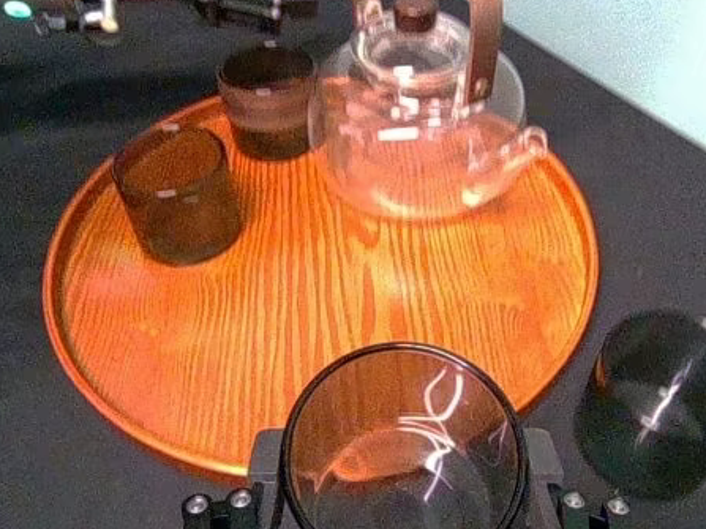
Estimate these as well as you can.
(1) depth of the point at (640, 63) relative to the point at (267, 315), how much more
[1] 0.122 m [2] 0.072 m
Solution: [1] 0.122 m
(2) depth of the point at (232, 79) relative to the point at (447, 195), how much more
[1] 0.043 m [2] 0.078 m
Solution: [2] 0.078 m
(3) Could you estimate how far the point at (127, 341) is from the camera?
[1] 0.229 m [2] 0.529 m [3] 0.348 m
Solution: [3] 0.348 m
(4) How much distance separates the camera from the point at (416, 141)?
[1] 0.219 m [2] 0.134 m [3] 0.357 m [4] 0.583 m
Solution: [3] 0.357 m
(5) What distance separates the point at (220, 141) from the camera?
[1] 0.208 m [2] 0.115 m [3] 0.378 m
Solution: [3] 0.378 m
